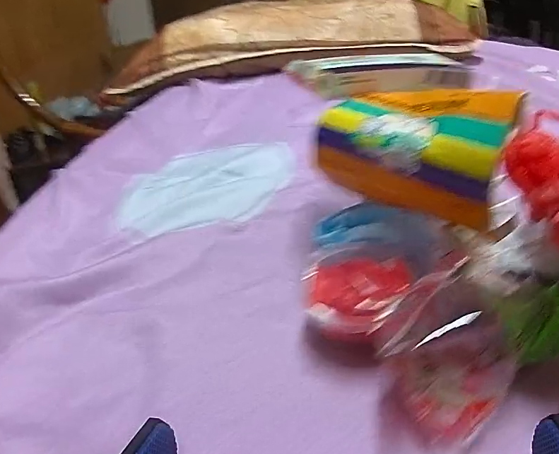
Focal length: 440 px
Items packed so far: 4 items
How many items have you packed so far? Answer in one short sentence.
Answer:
I have packed 4 items so far.
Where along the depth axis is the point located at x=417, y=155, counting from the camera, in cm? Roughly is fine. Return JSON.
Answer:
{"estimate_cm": 17}
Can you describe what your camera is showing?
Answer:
A light purple sheet has a pale blue patch of fabric, a striped colorful item and some clear plastic-wrapped items on it, with a brown and tan pillow at the back.
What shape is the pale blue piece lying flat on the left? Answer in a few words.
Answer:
Roughly a four-sided patch
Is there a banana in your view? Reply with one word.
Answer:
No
